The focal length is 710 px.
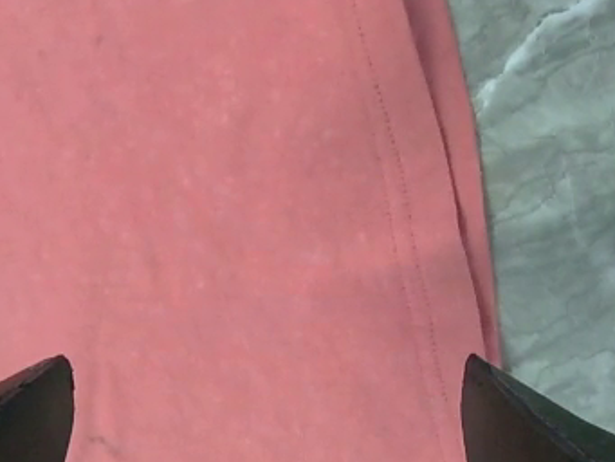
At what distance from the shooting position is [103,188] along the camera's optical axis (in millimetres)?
253

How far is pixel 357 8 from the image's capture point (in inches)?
8.79

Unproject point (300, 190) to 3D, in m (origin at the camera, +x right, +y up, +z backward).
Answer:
(-0.003, 0.013, -0.234)

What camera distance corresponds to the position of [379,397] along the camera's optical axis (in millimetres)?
235

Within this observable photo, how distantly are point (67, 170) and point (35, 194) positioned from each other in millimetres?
17

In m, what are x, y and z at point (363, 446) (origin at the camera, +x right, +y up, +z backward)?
(0.019, -0.074, -0.238)

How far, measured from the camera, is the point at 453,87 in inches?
8.60

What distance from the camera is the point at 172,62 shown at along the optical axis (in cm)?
24.1

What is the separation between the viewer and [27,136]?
259mm

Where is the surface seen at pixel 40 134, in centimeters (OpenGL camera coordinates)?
(-9.7, 3.5, -25.8)

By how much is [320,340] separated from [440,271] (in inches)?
1.84

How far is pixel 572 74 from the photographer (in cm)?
20.9

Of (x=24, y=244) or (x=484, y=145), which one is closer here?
(x=484, y=145)

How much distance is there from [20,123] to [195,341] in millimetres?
102

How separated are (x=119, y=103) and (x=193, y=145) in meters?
0.031

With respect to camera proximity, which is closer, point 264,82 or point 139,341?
point 264,82

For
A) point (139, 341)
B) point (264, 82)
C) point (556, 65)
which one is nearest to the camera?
point (556, 65)

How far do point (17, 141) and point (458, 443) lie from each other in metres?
0.190

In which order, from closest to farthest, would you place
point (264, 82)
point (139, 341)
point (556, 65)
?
point (556, 65), point (264, 82), point (139, 341)

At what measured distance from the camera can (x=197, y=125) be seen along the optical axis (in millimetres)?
241

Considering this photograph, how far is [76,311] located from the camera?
0.263 meters

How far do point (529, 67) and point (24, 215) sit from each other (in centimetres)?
18.3

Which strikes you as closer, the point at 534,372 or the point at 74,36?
the point at 534,372
